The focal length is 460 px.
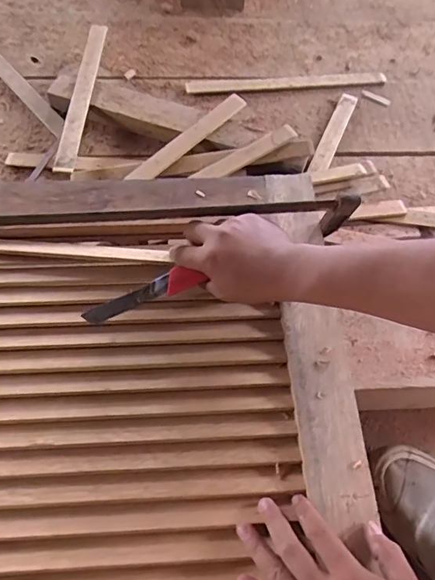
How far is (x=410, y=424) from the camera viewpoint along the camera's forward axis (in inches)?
23.29

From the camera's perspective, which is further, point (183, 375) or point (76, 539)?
point (183, 375)

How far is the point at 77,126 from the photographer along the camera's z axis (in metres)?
0.749

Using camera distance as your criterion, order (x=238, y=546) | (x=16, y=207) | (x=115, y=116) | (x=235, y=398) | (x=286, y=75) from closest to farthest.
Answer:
(x=238, y=546) < (x=235, y=398) < (x=16, y=207) < (x=115, y=116) < (x=286, y=75)

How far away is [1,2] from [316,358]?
0.998m

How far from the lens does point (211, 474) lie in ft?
1.428

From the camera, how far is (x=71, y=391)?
1.531 ft

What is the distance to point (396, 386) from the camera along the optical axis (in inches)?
19.83

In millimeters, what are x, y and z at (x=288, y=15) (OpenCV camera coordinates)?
(157, -605, 1016)

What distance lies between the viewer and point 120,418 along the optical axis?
45.7 centimetres

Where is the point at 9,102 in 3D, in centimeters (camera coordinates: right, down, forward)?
(-37.3, -33.7, 82.8)

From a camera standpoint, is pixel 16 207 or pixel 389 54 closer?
pixel 16 207

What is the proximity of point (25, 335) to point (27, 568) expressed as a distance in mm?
218

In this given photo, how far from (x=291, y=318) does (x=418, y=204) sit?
416 mm

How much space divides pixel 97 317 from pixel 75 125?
40.8 centimetres

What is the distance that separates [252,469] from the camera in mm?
440

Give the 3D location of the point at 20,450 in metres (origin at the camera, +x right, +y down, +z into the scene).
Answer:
(-0.188, 0.153, 0.440)

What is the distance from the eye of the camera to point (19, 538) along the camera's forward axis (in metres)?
0.406

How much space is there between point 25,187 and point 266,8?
75.5 cm

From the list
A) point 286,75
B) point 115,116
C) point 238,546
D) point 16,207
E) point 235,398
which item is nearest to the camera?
point 238,546

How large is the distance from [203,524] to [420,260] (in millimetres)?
301

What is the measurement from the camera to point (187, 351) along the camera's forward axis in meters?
0.491
